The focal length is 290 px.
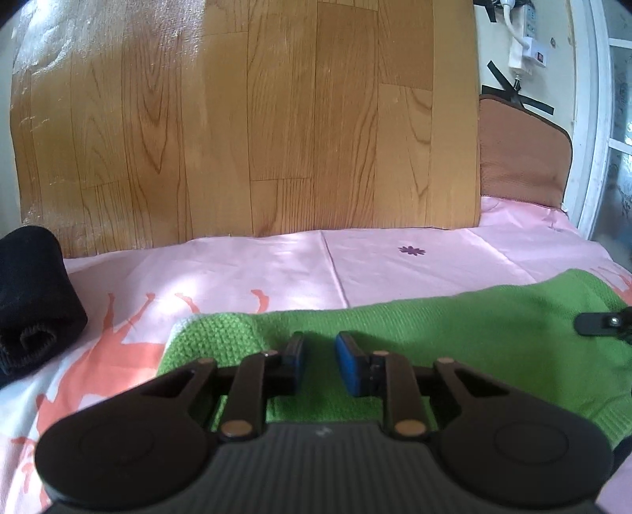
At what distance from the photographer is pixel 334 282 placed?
301 mm

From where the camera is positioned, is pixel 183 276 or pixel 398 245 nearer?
pixel 183 276

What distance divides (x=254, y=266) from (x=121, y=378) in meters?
0.194

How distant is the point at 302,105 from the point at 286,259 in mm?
216

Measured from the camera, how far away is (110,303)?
0.809ft

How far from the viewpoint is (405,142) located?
0.411m

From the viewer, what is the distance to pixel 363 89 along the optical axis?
1.191 feet

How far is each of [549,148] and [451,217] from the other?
1.043ft

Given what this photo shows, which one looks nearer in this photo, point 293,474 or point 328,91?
point 293,474

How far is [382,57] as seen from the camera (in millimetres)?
341

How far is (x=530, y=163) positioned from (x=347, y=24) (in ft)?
1.423

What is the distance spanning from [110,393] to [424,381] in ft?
0.653

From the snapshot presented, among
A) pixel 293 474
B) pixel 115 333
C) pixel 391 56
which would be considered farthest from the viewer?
pixel 391 56

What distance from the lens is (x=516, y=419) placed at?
55 mm

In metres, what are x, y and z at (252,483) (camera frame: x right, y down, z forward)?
(-0.013, 0.038, 0.042)

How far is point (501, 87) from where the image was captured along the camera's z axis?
391 mm

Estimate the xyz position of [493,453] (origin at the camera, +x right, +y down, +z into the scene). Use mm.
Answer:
(36, 38, 46)

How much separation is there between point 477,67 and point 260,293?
50.0 centimetres

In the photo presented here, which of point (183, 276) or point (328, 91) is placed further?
point (328, 91)

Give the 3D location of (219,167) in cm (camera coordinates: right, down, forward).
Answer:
(-14.5, -14.8, 37.9)

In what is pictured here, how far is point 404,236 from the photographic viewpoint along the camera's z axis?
43.4 cm

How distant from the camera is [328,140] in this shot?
39.2 cm

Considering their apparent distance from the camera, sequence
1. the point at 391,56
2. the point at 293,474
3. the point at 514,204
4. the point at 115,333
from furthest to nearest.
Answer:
1. the point at 514,204
2. the point at 391,56
3. the point at 115,333
4. the point at 293,474
